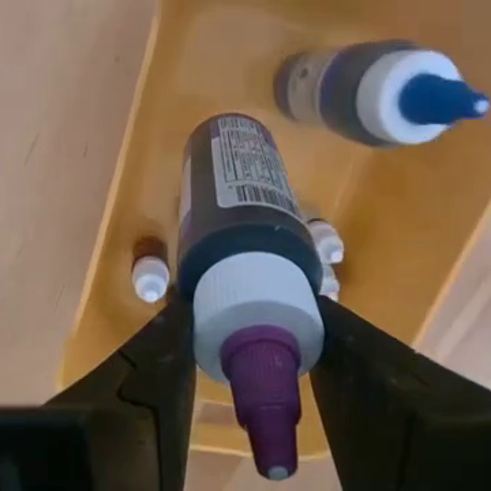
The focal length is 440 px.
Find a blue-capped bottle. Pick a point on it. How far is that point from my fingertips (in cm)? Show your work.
Where the fingertips would meet: at (242, 320), depth: about 10.9 cm
Blue-capped bottle: at (383, 90), depth: about 13.5 cm
Forward = object depth - fingertip depth = 13.5 - 10.9 = 2.6 cm
Right of the fingertips: about 4.6 cm
Down from the fingertips: about -6.6 cm
Distance = sqrt(forward^2 + right^2 + down^2) = sqrt(2.6^2 + 4.6^2 + (-6.6)^2) = 8.5 cm
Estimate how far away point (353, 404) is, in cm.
7.3
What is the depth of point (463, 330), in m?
0.297
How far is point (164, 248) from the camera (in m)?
0.240
